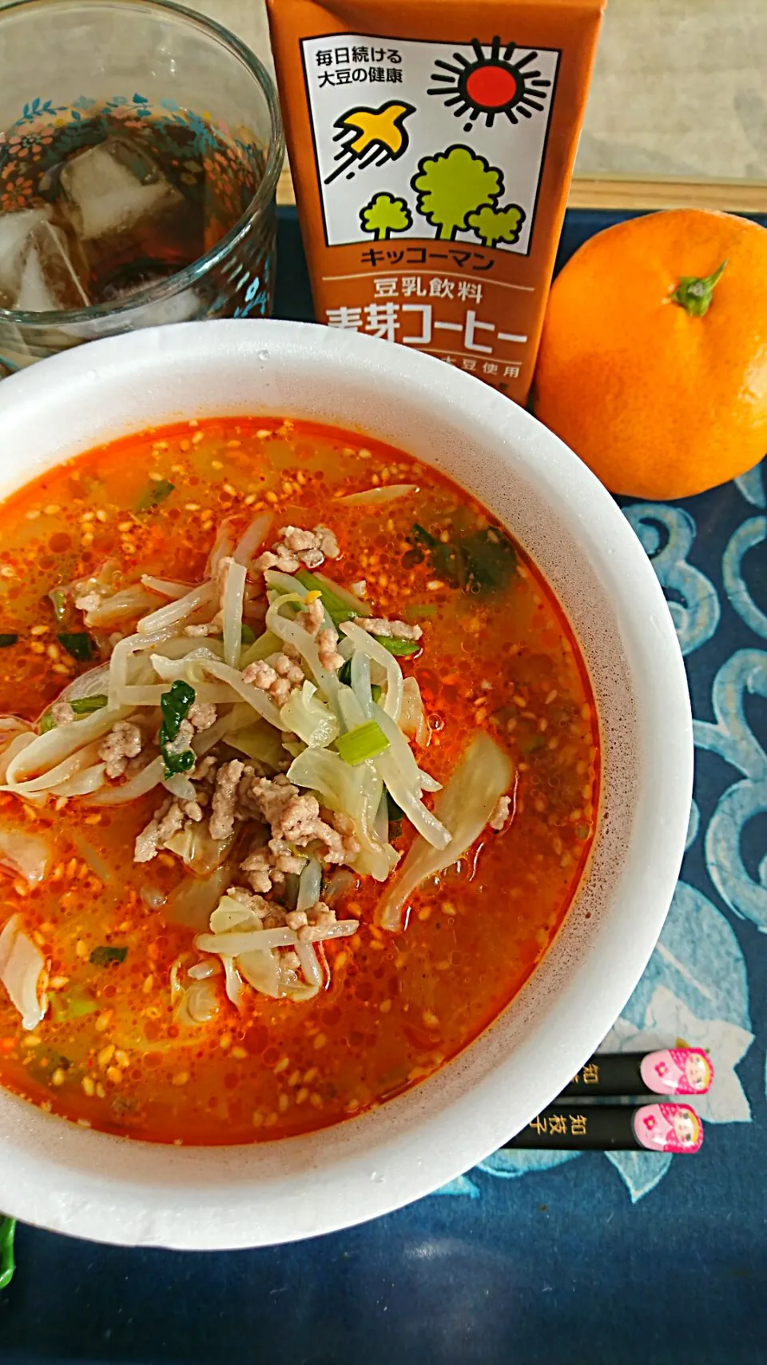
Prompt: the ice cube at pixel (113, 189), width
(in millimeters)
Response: approx. 25 millimeters

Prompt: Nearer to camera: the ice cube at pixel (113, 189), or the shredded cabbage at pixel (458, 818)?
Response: the shredded cabbage

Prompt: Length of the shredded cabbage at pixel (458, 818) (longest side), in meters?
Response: approx. 0.049 meters

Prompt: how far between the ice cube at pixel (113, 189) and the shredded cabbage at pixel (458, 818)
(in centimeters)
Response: approx. 19.3 centimeters

